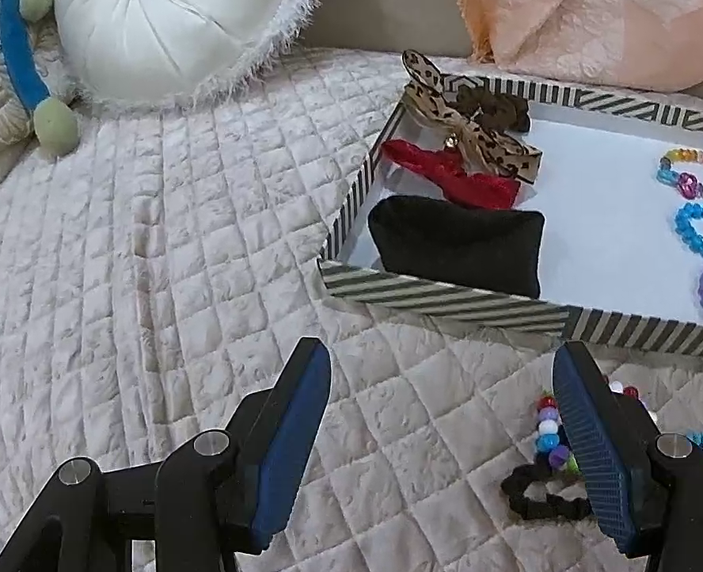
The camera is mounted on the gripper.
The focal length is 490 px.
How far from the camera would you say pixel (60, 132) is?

The distance from the camera to pixel (60, 132) comes out to 482 millimetres.

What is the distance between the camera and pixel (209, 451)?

In this image, the depth of pixel (209, 451) is roughly 81 millimetres.

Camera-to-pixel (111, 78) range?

Relative to the camera, pixel (111, 78) sits at a depth of 481 millimetres.

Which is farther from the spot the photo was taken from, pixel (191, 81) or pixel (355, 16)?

Of pixel (191, 81) and pixel (355, 16), the more remote from the camera is pixel (355, 16).

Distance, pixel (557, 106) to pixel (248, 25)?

The distance from pixel (557, 106) to pixel (248, 25) is 311 millimetres.

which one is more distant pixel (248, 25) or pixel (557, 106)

For pixel (248, 25) versus pixel (557, 106), the deeper object is pixel (248, 25).

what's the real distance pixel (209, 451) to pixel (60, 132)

The estimated distance from pixel (60, 132) to pixel (209, 451) is 551 millimetres.

